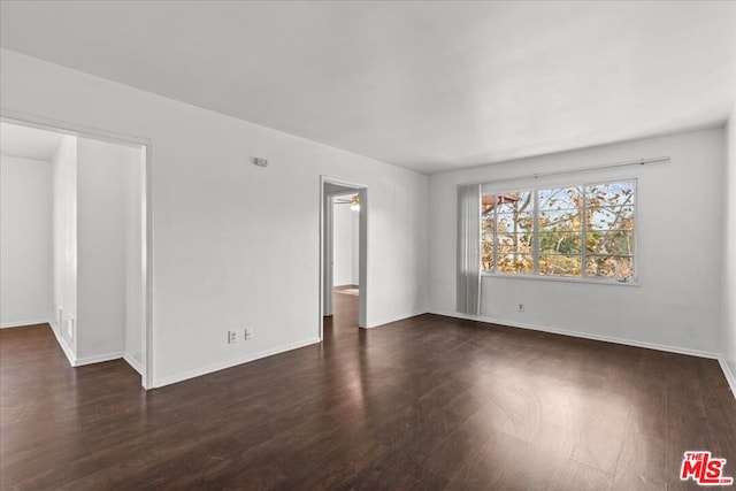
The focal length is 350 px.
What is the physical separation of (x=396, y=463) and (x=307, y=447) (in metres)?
0.58

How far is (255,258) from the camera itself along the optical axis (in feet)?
12.9

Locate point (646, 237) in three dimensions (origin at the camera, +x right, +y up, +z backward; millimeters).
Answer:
(3545, 102, -4402)

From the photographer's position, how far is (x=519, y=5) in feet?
6.29

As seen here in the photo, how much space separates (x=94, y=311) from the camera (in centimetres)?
392

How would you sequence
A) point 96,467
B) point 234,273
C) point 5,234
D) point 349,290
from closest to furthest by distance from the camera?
point 96,467, point 234,273, point 5,234, point 349,290

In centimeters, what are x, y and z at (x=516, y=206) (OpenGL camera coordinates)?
(241, 63, -561)

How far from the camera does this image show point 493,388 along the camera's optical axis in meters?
3.16

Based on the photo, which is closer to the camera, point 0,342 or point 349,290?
point 0,342

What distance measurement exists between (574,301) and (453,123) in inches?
124

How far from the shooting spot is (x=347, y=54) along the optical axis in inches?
96.4

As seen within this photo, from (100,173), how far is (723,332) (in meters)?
7.14

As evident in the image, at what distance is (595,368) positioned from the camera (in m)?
3.66

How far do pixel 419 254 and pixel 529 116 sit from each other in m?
3.28

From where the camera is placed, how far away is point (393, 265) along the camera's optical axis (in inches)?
233

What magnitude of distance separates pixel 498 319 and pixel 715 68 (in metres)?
4.04

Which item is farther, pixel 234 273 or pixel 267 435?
pixel 234 273

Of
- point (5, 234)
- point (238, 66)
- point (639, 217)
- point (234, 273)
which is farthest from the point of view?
point (5, 234)

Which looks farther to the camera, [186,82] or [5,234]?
[5,234]

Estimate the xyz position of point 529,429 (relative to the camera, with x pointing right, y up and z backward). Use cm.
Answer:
(114, -130, -245)

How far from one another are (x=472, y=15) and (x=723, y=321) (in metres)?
4.21

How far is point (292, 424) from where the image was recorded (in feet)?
8.25

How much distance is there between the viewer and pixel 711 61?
252 cm
